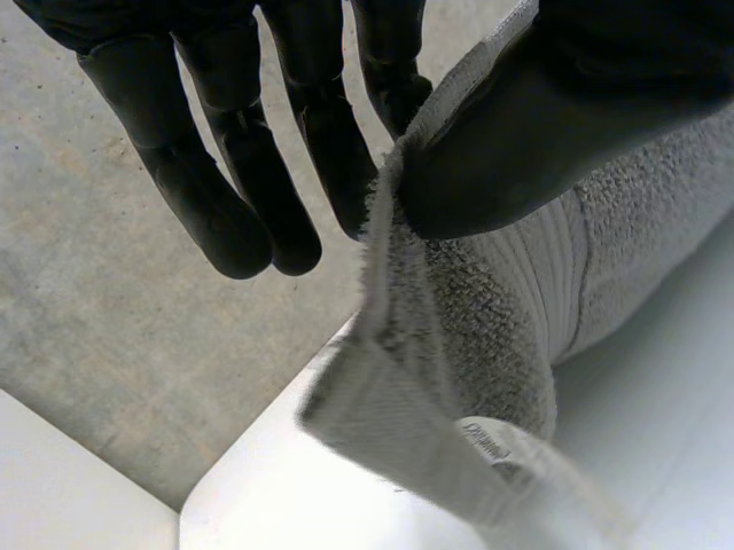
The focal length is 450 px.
<question>What depth does the camera see the spot at pixel [75, 237] at?</question>
<answer>58.7 centimeters.</answer>
<question>Please compute the straight-line distance between the spot at pixel [357, 107] and the spot at pixel [106, 427].</question>
<answer>60.7 centimeters.</answer>
<question>Along the viewing direction, how far away is the spot at pixel [310, 481]?</question>
<answer>47.5 centimeters.</answer>
<question>Camera distance of the spot at pixel [21, 87]?</question>
<answer>55.6 centimeters.</answer>
<question>What depth would a depth sensor at the camera report for the spot at pixel [106, 427]?</question>
<answer>61.8 centimeters.</answer>
<question>If I'm looking through this camera, how far away is the spot at pixel [357, 107]?</question>
<answer>73.1 centimeters.</answer>
